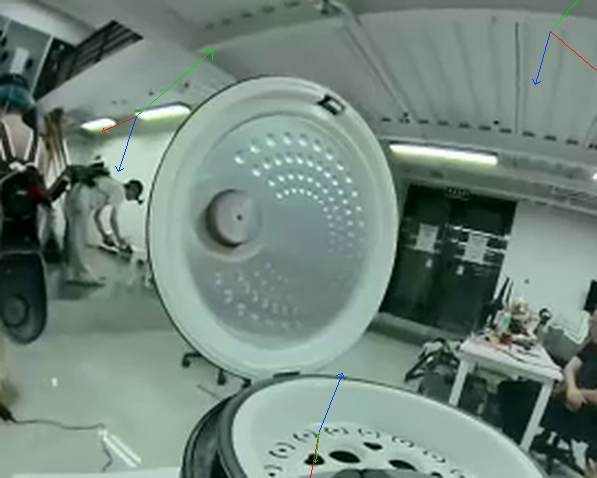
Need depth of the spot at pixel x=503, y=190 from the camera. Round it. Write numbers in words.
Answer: three hundred ninety-nine centimetres
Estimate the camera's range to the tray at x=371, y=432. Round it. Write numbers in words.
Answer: twenty-six centimetres
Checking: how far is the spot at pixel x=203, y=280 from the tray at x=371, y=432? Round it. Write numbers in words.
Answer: nineteen centimetres
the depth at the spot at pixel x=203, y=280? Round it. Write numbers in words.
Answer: twenty-five centimetres
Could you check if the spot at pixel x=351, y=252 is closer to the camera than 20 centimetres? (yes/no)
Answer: no
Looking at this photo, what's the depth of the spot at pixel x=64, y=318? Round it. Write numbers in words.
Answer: two hundred seventy-one centimetres
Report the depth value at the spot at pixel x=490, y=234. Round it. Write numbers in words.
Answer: three hundred ninety-eight centimetres
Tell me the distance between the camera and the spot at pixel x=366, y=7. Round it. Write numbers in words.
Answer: two hundred six centimetres
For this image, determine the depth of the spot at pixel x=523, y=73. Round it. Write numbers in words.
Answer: two hundred twenty-six centimetres
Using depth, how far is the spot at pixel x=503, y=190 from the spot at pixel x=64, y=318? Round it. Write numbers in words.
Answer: five hundred seventeen centimetres
